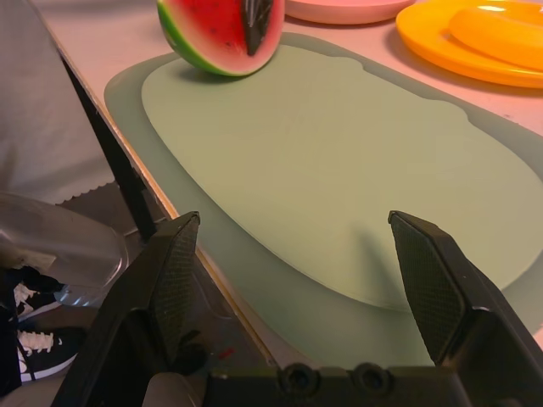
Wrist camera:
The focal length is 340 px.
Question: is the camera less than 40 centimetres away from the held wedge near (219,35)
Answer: Yes.

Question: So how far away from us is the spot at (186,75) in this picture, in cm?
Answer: 26.9

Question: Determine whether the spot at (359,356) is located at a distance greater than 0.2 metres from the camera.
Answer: No.

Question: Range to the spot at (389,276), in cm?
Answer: 13.9

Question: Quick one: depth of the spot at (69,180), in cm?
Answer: 134.1

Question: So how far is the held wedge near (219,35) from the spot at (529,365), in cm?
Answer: 24.3

